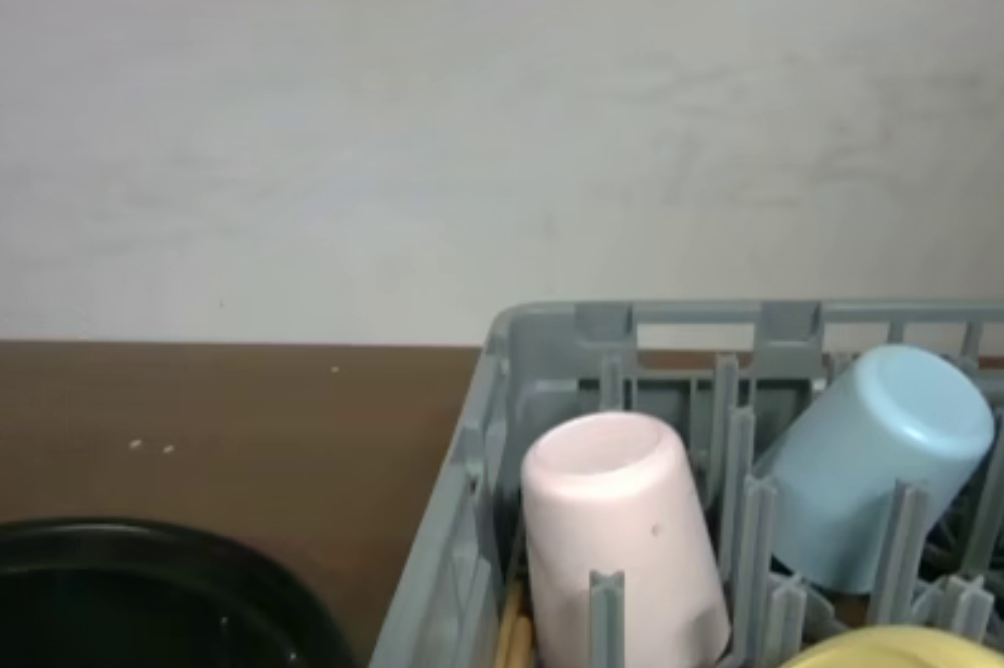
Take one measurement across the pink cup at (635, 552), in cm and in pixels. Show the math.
Real span ≈ 6.5 cm
Endpoints: (530, 572), (710, 539)
Span in pixels = √((710 - 530)² + (572 - 539)²) = 183 px
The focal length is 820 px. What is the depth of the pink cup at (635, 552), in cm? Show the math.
Depth = focal length × real span / span in pixels = 820 × 6.5 / 183 = 29.1 cm
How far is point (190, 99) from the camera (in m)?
0.581
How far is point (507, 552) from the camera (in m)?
0.366
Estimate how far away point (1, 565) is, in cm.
40.1
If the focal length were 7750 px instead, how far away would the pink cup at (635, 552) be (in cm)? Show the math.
Depth = focal length × real span / span in pixels = 7750 × 6.5 / 183 = 275.3 cm
